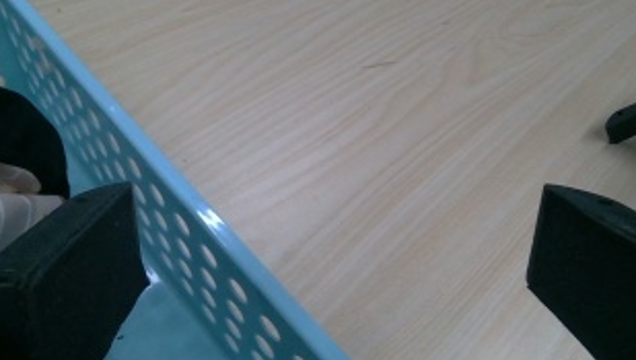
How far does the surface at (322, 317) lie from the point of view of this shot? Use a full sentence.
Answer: Judging by eye, the surface at (322, 317) is 8.1 inches from the camera.
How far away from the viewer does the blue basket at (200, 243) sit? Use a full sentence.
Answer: The blue basket at (200, 243) lies at roughly 5.6 inches from the camera.
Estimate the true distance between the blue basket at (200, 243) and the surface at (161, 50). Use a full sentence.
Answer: From the blue basket at (200, 243) to the surface at (161, 50) it is 8.3 inches.
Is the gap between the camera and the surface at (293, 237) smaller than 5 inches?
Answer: No
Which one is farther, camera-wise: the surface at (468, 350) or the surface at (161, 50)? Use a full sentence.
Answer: For the surface at (468, 350) versus the surface at (161, 50), the deeper object is the surface at (161, 50).
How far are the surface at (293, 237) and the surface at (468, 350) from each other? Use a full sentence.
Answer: The distance separating the surface at (293, 237) and the surface at (468, 350) is roughly 3.9 inches.
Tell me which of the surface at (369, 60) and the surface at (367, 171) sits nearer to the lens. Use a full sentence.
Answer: In this photo, of the surface at (369, 60) and the surface at (367, 171), the one closer to the camera is the surface at (367, 171).
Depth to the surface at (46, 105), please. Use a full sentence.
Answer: From where the picture was taken, the surface at (46, 105) is about 9.0 inches away.
